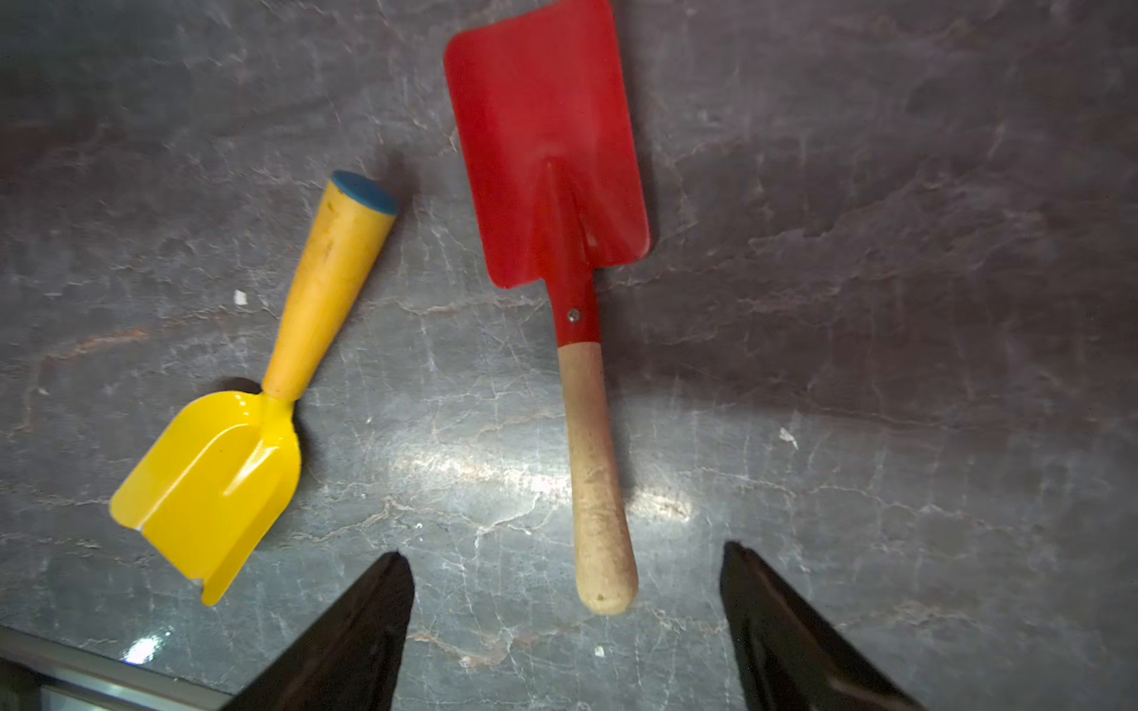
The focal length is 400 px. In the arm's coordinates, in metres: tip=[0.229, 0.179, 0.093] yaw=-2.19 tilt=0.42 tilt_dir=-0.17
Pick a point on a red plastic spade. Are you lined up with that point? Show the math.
Red plastic spade: at (535, 80)
Going straight down, the gripper lands at: (590, 487)
Gap right in the image: about -0.024 m
Gap up in the image: about 0.141 m
Image right, in the arm's axes = (cos(yaw), sin(yaw)) = (cos(-2.19), sin(-2.19)) = (-0.580, -0.814)
Image up, in the arm's axes = (-sin(yaw), cos(yaw)) = (0.814, -0.580)
Move = gap right * image right + gap up * image up = -0.024 * (-0.580, -0.814) + 0.141 * (0.814, -0.580) = (0.129, -0.062) m
Goal = tip + move = (0.229, 0.179) + (0.129, -0.062) = (0.358, 0.117) m
Length of the move = sqrt(0.129^2 + (-0.062)^2) = 0.143 m
Lined up (within 0.02 m)? 0.143 >= 0.02, so no
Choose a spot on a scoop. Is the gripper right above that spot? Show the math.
Scoop: at (207, 490)
Going straight down, the gripper lands at: (590, 487)
Gap right in the image: about -0.195 m
Gap up in the image: about -0.026 m
Image right, in the arm's axes = (cos(yaw), sin(yaw)) = (cos(-2.19), sin(-2.19)) = (-0.580, -0.814)
Image up, in the arm's axes = (-sin(yaw), cos(yaw)) = (0.814, -0.580)
Move = gap right * image right + gap up * image up = -0.195 * (-0.580, -0.814) + (-0.026) * (0.814, -0.580) = (0.092, 0.174) m
Goal = tip + move = (0.229, 0.179) + (0.092, 0.174) = (0.321, 0.353) m
Length of the move = sqrt(0.092^2 + 0.174^2) = 0.197 m
Lined up (within 0.02 m)? 0.197 >= 0.02, so no
